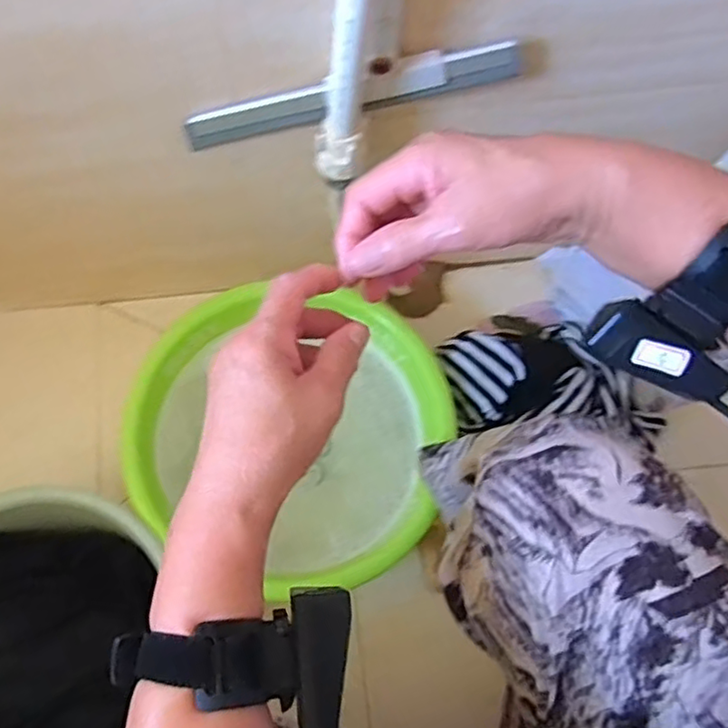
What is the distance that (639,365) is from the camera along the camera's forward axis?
34.8 centimetres

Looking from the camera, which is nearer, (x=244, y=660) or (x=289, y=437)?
(x=244, y=660)

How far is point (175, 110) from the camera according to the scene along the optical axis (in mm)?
558

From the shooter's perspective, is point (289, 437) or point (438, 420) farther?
point (438, 420)

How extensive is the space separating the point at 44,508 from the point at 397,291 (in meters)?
0.50

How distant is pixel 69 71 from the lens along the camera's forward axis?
51.3 centimetres

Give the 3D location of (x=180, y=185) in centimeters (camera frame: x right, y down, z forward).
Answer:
(-19.1, -18.2, 65.1)

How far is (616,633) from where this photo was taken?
0.36 metres

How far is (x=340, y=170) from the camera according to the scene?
57.9 cm

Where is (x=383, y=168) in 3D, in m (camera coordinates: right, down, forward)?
(0.008, -0.100, 0.342)

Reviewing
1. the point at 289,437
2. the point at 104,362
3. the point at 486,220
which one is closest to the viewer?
the point at 289,437

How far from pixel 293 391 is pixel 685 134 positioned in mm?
519

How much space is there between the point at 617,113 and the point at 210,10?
379mm

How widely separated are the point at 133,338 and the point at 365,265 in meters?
0.56

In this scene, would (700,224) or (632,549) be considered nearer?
(700,224)

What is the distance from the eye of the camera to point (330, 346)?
33.8cm

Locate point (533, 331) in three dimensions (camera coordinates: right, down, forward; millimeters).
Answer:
(202, -35, 807)

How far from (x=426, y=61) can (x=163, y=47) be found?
20.8cm

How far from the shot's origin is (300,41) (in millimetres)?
494

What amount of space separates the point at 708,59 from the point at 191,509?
0.57 meters

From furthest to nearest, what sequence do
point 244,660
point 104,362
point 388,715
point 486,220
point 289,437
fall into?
point 104,362
point 388,715
point 486,220
point 289,437
point 244,660

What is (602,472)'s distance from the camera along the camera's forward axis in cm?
35.1

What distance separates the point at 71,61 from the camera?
505 mm
